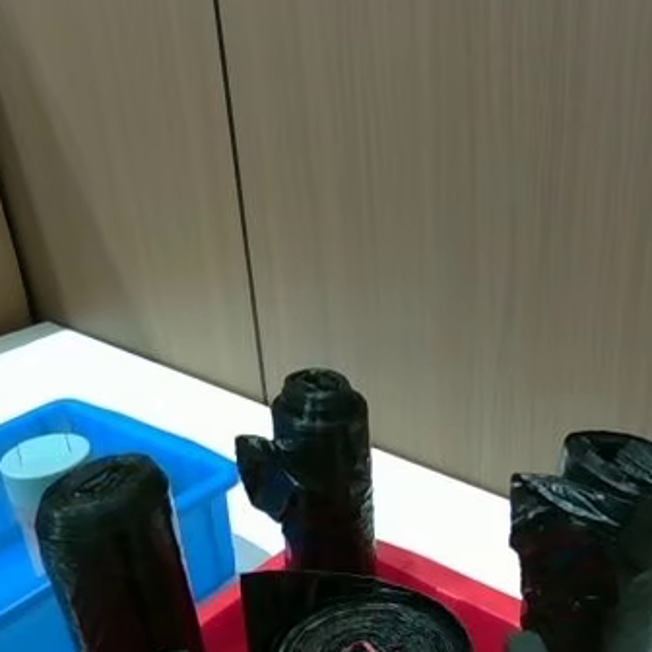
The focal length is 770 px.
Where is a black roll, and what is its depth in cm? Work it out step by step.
Position in the image: (309, 478)
Opposite edges: (242, 475), (370, 470)
Size in pixels = √((370 − 242)² + (475 − 470)²) = 128 px
True size ≈ 5.2 cm
Depth = focal length × true size / size in pixels = 770 × 5.2 / 128 = 31.3 cm
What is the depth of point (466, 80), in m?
0.42
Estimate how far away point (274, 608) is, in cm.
19.2
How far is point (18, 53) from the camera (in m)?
0.72
